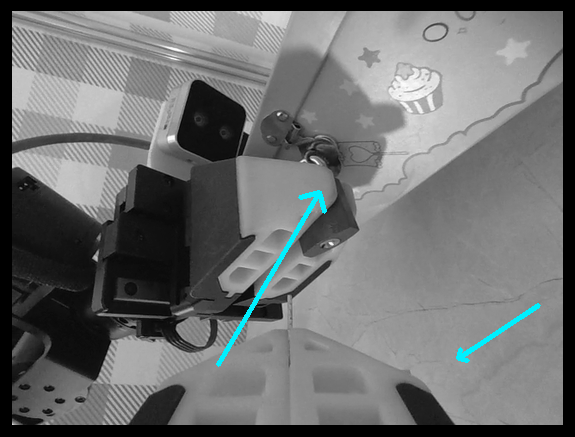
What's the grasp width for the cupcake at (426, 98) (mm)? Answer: Roughly 16 mm.
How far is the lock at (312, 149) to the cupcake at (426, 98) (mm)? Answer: Roughly 49 mm.
